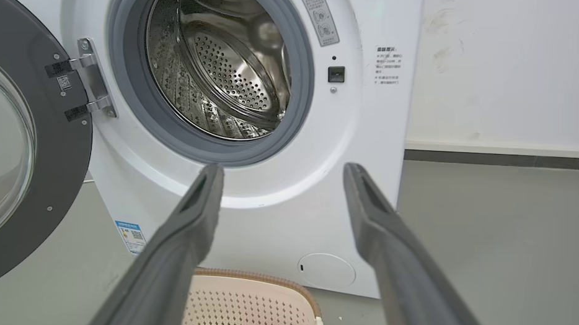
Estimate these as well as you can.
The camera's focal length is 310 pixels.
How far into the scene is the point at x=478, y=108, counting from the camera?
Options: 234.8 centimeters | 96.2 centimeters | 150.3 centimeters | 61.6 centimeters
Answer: 96.2 centimeters
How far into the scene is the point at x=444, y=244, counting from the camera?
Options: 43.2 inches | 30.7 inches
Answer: 30.7 inches
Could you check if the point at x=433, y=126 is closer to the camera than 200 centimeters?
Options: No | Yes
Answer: Yes
